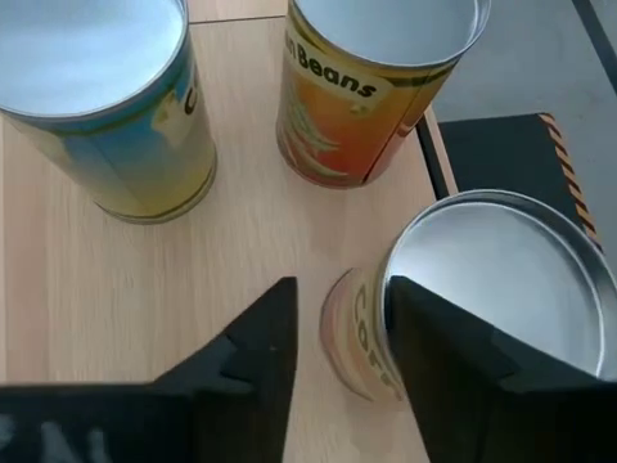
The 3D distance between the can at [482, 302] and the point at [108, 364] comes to 156 mm.
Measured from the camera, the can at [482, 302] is 110 mm away.
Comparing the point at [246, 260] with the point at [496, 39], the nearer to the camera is the point at [246, 260].
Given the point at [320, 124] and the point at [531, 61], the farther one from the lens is the point at [531, 61].
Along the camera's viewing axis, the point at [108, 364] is 181 mm out.
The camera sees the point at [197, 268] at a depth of 196 mm.
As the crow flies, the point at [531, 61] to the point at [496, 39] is 124 mm.
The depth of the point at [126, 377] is 180 mm.
